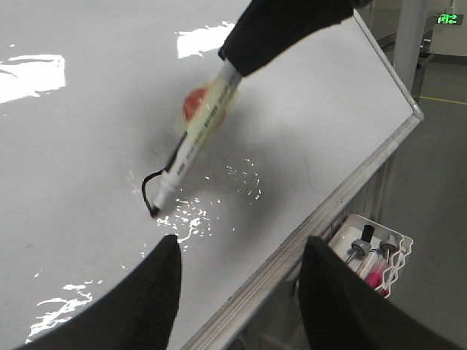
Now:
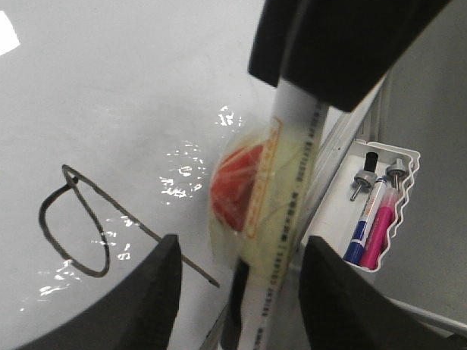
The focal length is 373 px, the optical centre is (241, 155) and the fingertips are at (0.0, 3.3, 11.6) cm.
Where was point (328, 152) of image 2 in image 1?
[332, 202]
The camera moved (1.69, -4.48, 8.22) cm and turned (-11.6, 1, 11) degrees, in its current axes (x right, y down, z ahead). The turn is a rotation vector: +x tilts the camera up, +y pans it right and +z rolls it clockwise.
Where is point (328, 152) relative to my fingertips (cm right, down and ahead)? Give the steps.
In image 1: (332, 202)
Lens distortion: small
Corrected for the turn = (332, 202) rotated by (11.6, -1, -11) degrees = (325, 109)
Parallax in y = 109 - 152 = -43 px
Pixels from centre = 109 - 155 = -46 px
Depth = (focal length * move down - pixels from centre * move ahead) / parallax = (373 * (-4.48) - (-46) * 8.22) / (-43) = (-1671.04 - (-378.12)) / (-43) = -1292.92 / (-43) = 30.1 cm
Right of the camera = (x - centre x) * depth / focal length = (328 - 241) * 30.1 / 373 = 7.0 cm
Down from the camera = (y - centre y) * depth / focal length = (152 - 155) * 30.1 / 373 = -0.2 cm
From the fingertips = (right, down, depth) - fingertips = (7.0, -0.2, 30.1) - (0.0, 3.3, 11.6) = (7.0, -3.5, 18.5) cm
Is that point where the fingertips would close? no
